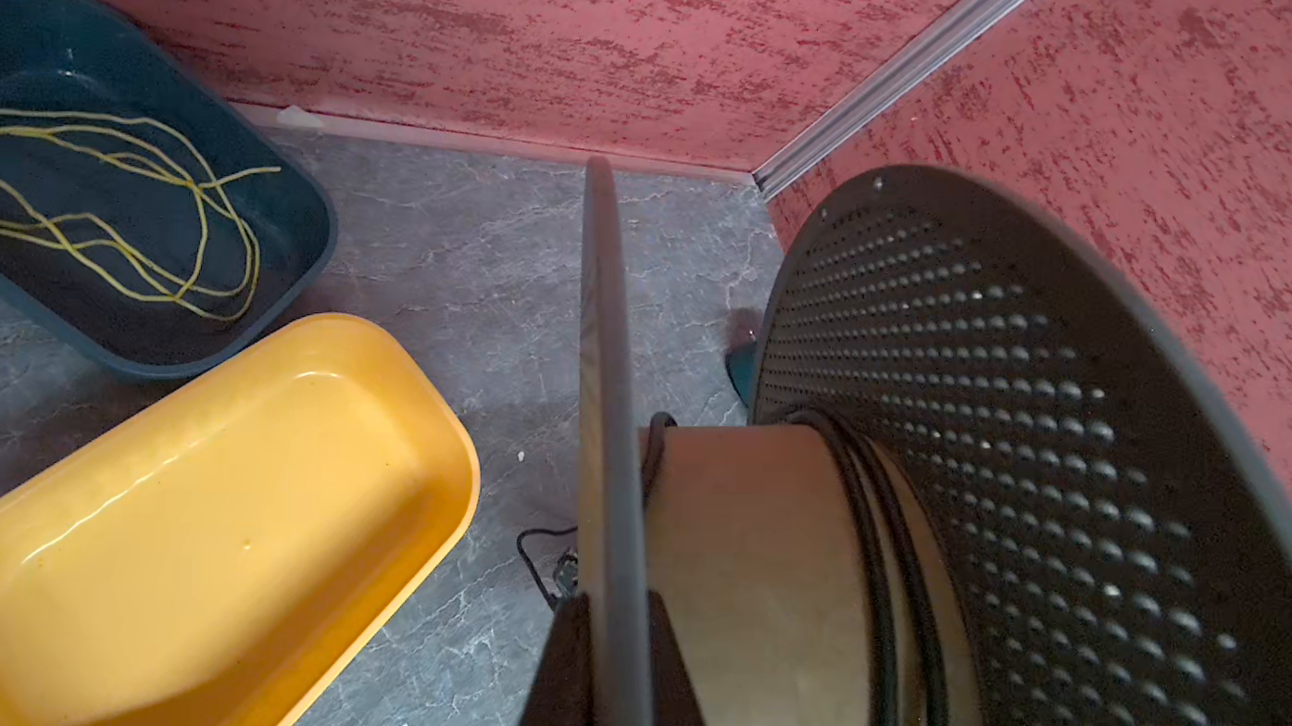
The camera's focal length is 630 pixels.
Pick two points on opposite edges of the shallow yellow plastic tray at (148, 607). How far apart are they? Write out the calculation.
Actual size ~ 16.5 cm
Edge pixels: (102, 436), (305, 707)
Apparent size = sqrt((305 - 102)**2 + (707 - 436)**2) = 339 px
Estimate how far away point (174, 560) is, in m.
0.358
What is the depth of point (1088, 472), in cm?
8.0
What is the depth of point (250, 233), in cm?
45.2
